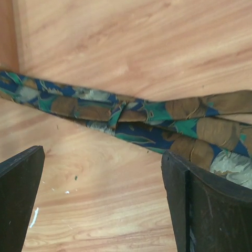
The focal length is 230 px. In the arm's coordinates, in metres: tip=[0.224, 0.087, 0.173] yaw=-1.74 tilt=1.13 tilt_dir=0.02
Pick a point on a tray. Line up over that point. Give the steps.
Tray: pixel (2, 31)
Spot straight below the gripper: (152, 163)
Gap right in the picture ≈ -0.260 m
Gap up in the picture ≈ 0.243 m
Picture right, in the arm's axes = (cos(yaw), sin(yaw)) = (cos(-1.74), sin(-1.74)) = (-0.168, -0.986)
Picture up, in the arm's axes = (-sin(yaw), cos(yaw)) = (0.986, -0.168)
Move = gap right × picture right + gap up × picture up = -0.260 × (-0.168, -0.986) + 0.243 × (0.986, -0.168) = (0.283, 0.216) m
Target = tip + move = (0.224, 0.087) + (0.283, 0.216) = (0.507, 0.303) m
Length of the move = √(0.283² + 0.216²) = 0.356 m
Already lined up (within 0.02 m)? 0.356 ≥ 0.02, so no
